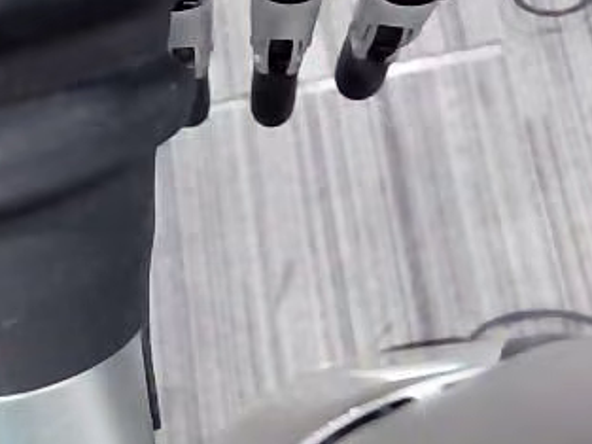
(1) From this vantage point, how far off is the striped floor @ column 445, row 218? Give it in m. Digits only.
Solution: 0.553
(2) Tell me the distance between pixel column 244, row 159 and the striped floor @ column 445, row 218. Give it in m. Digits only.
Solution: 0.196
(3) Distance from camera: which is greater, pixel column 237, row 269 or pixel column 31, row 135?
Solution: pixel column 237, row 269
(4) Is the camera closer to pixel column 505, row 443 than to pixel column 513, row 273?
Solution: yes
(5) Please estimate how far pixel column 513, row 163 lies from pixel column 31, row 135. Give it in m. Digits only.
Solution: 0.560
